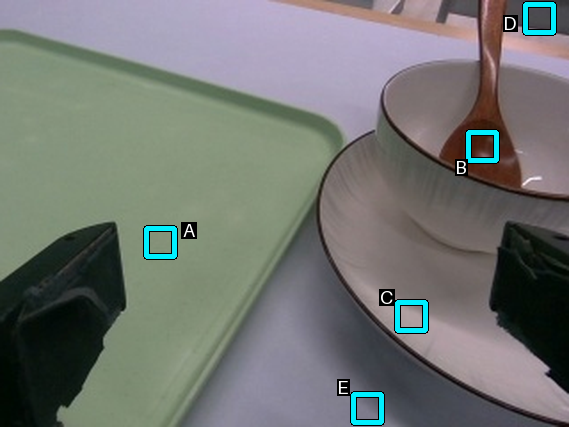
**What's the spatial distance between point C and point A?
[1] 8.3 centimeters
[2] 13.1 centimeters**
[2] 13.1 centimeters

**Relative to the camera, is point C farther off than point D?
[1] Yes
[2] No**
[2] No

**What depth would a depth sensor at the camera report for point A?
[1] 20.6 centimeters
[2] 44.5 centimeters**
[1] 20.6 centimeters

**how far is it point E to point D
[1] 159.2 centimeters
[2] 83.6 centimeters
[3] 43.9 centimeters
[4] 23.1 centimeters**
[1] 159.2 centimeters

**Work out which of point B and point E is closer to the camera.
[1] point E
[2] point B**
[1] point E

